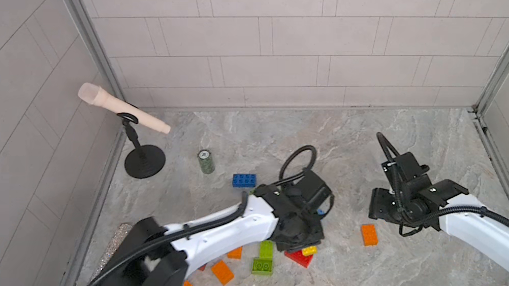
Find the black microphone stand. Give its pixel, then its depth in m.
(145, 161), 1.059 m
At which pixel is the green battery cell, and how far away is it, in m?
(205, 161), 1.014 m
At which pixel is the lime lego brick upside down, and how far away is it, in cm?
(261, 265), 86.6 cm
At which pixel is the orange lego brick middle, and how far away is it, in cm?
(223, 273), 86.2 cm
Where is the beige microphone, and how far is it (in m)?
(91, 92), 0.845 m
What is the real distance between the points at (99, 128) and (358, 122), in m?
0.78
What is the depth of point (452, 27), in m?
1.02
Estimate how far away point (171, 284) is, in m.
0.44
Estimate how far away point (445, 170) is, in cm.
106.2
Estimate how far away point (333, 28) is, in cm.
102.4
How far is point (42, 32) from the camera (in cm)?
85.7
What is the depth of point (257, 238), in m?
0.58
